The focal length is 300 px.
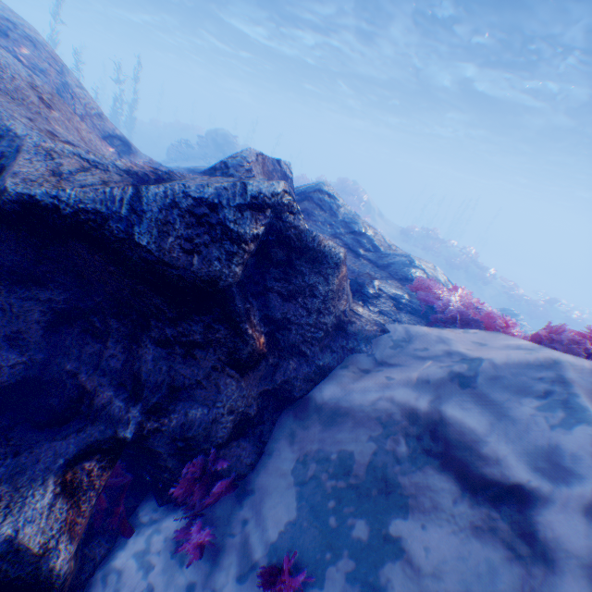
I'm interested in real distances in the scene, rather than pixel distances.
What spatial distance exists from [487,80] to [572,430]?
2393 centimetres

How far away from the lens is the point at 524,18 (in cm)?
1259

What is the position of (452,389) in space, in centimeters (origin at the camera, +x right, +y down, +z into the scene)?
(180, 108, 339)

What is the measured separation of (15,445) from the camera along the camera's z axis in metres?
2.76

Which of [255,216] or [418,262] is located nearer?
[255,216]

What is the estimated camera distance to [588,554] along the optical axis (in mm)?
2330

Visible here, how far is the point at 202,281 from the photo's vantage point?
2873 mm

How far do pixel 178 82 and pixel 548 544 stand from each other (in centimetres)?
9387

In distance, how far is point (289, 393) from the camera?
12.8 ft

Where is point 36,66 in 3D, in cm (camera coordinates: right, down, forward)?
(-549, -487, 627)

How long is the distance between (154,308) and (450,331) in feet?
13.5

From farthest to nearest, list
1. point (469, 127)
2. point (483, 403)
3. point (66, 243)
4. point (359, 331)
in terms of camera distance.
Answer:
point (469, 127), point (359, 331), point (483, 403), point (66, 243)

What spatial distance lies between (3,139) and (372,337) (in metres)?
4.87

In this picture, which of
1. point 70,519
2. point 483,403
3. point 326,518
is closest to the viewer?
point 70,519

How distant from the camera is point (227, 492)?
3.29 m

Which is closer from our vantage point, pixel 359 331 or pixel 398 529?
pixel 398 529

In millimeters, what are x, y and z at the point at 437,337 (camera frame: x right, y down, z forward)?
(2071, 600, 4316)

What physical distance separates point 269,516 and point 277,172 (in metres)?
5.63

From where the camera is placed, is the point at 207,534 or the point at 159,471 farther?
the point at 159,471

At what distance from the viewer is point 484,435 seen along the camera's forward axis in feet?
9.92

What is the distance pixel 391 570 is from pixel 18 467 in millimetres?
3330

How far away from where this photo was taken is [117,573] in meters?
2.87

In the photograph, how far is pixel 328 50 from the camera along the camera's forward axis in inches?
899
